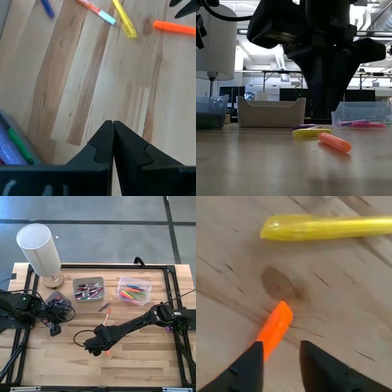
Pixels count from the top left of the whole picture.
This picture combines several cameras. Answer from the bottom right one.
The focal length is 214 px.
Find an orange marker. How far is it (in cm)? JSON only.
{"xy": [274, 326], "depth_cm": 13.7}
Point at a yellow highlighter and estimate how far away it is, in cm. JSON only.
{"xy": [331, 226], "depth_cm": 12.6}
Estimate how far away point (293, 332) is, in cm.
14.7
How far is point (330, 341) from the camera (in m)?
0.151
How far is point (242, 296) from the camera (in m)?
0.139
